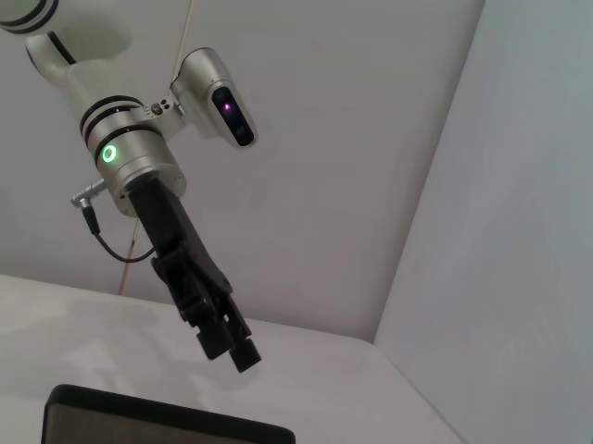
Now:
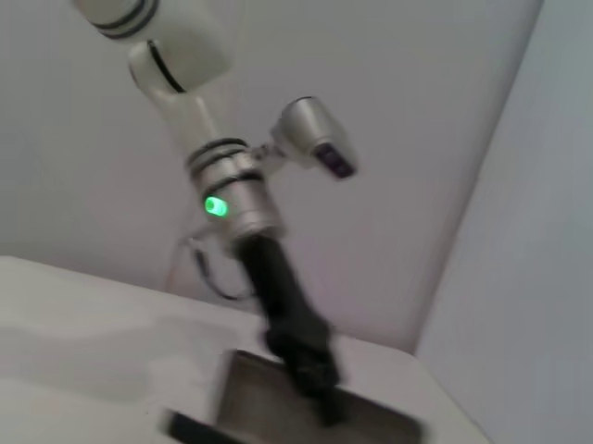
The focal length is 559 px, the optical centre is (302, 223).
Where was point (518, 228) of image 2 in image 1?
[469, 214]
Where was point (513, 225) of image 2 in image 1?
[464, 210]
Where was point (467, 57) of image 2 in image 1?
[413, 46]
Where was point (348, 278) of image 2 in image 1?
[307, 272]
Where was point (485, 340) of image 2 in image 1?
[442, 325]
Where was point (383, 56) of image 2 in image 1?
[330, 48]
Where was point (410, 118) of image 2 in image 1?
[360, 109]
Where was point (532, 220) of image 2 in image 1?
[482, 205]
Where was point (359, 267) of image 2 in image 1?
[318, 260]
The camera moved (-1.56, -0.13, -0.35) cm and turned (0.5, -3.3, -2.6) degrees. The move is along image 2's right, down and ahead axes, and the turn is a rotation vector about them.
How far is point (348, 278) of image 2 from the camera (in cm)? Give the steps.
Match in image 1: (307, 272)
Lens distortion: small
With the camera's turn undone = (307, 272) rotated by (-0.5, 3.3, 2.6) degrees = (337, 278)
Disparity in x = 337 − 348 = -11 px
Pixels from centre = 337 − 302 = 35 px
Depth = (focal length × move right − pixels from centre × move ahead) ÷ disparity = (559 × (-1.56) − 35 × (-0.35)) ÷ (-11) = (-872.04 − (-12.25)) ÷ (-11) = -859.79 ÷ (-11) = 78.2 cm
